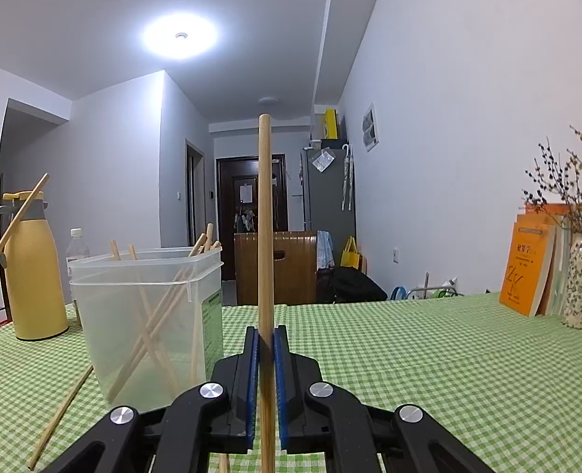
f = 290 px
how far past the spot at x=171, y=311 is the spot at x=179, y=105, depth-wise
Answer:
around 9.5 feet
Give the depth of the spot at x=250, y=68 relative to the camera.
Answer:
around 9.4 feet
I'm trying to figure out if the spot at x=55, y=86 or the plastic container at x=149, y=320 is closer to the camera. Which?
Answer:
the plastic container at x=149, y=320
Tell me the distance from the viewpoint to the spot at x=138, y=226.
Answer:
around 8.5 feet
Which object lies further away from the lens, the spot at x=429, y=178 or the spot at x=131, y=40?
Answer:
the spot at x=131, y=40
